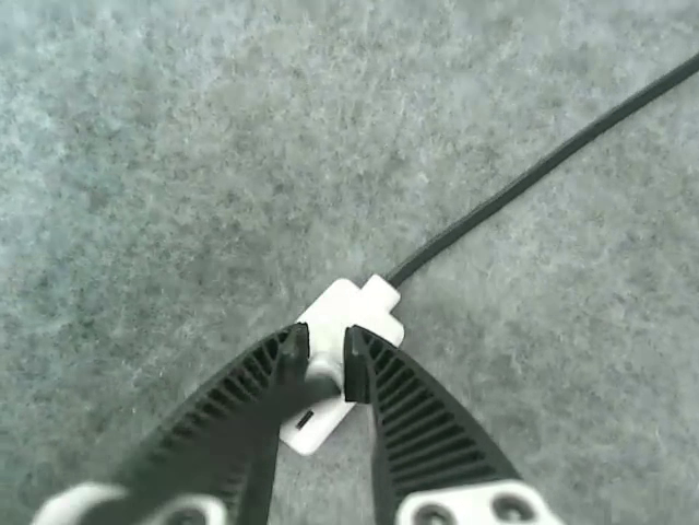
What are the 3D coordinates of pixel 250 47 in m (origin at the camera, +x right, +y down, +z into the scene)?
(-0.031, -0.068, 0.163)

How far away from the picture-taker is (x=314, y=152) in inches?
6.39

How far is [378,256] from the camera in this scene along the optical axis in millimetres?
163

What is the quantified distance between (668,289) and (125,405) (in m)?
0.183

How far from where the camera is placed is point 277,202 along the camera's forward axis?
0.162 m

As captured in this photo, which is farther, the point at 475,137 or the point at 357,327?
the point at 475,137

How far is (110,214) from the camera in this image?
0.529 ft

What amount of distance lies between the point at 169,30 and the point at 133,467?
0.138 metres

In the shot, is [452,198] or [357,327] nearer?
[357,327]

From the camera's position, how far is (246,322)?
16.2 cm

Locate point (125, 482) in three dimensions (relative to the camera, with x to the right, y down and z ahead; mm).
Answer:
(-34, 35, 77)

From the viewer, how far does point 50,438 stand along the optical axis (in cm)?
16.1

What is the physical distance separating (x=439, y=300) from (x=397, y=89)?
7.1 cm

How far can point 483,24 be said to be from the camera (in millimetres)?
163

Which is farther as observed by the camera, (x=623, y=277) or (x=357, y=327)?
(x=623, y=277)

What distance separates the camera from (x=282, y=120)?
16.2 centimetres

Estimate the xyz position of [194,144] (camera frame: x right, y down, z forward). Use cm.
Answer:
(-4.9, -3.7, 16.2)

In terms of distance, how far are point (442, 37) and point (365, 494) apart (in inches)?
6.01

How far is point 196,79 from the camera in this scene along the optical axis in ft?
0.533

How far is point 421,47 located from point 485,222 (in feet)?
0.201

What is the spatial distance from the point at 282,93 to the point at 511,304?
4.05 inches
